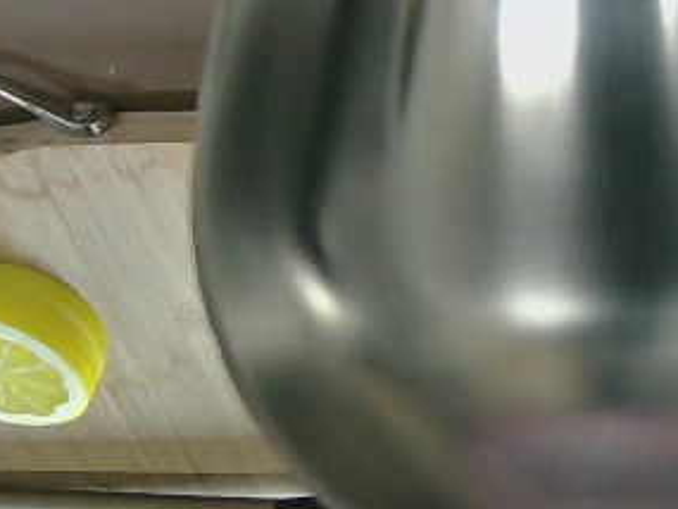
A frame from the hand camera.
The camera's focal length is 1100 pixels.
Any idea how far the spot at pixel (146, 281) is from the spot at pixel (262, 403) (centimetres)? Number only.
24.0
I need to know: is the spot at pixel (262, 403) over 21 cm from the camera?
No
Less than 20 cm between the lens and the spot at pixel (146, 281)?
No
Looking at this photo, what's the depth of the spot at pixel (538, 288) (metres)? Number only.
0.117
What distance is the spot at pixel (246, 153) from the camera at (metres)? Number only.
0.130
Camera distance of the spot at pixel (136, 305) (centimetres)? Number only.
38.2
